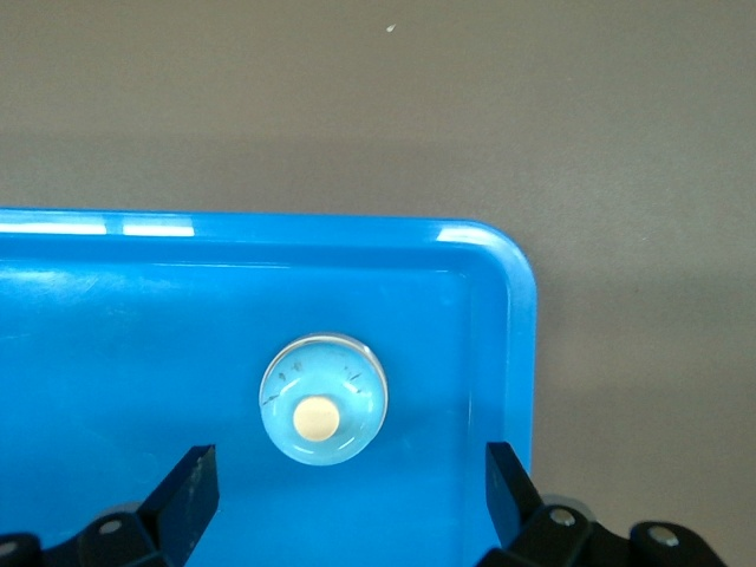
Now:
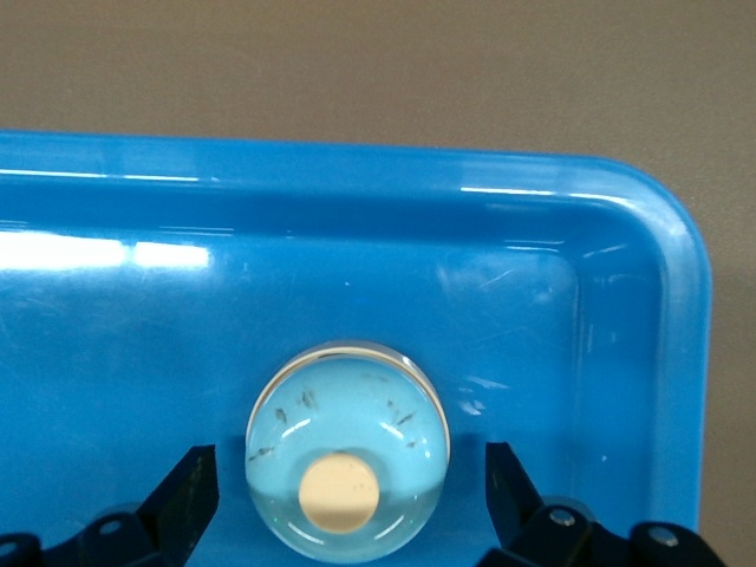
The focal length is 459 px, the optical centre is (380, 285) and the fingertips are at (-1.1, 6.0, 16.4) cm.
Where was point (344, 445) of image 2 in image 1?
[319, 392]
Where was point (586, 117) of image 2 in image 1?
[476, 184]
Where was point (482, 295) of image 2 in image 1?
[407, 301]
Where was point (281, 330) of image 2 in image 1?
[280, 326]
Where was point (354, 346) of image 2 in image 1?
[327, 335]
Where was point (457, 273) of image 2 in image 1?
[391, 287]
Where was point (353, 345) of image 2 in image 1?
[326, 335]
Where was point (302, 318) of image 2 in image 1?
[293, 318]
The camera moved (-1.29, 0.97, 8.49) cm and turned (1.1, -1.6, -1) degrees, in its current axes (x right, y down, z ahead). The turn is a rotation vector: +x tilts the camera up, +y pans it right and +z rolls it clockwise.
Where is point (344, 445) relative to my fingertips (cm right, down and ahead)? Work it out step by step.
Same point in image 1: (319, 392)
Lens distortion: small
Corrected for the turn = (319, 392) rotated by (-1.1, 1.6, 1) degrees = (330, 400)
Shift in y = 400 - 445 = -45 px
Pixels from centre = 400 - 285 = 115 px
Depth = (focal length * move down - pixels from centre * move ahead) / shift = (459 * 0.97 - 115 * 8.49) / (-45) = (445.23 - 976.35) / (-45) = -531.12 / (-45) = 11.8 cm
Right of the camera = (x - centre x) * depth / focal length = (344 - 380) * 11.8 / 459 = -0.9 cm
Down from the camera = (y - centre y) * depth / focal length = (445 - 285) * 11.8 / 459 = 4.1 cm
Offset = (right, down, depth) - fingertips = (-0.9, 4.1, 11.8) - (-1.1, 6.0, 16.4) = (0.2, -1.9, -4.6) cm
Would the fingertips close on that exact spot? no
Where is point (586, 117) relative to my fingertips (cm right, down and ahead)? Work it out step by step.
Same point in image 1: (476, 184)
Lens distortion: small
Corrected for the turn = (476, 184) rotated by (-1.1, 1.6, 1) degrees = (491, 194)
Shift in x = 491 - 586 = -95 px
Pixels from centre = 491 - 380 = 111 px
Depth = (focal length * move right - pixels from centre * move ahead) / shift = (459 * (-1.29) - 111 * 8.49) / (-95) = (-592.11 - 942.39) / (-95) = -1534.5 / (-95) = 16.2 cm
Right of the camera = (x - centre x) * depth / focal length = (586 - 380) * 16.2 / 459 = 7.3 cm
Down from the camera = (y - centre y) * depth / focal length = (117 - 285) * 16.2 / 459 = -5.9 cm
Offset = (right, down, depth) - fingertips = (7.3, -5.9, 16.2) - (-1.1, 6.0, 16.4) = (8.4, -11.9, -0.2) cm
Would the fingertips close on that exact spot? no
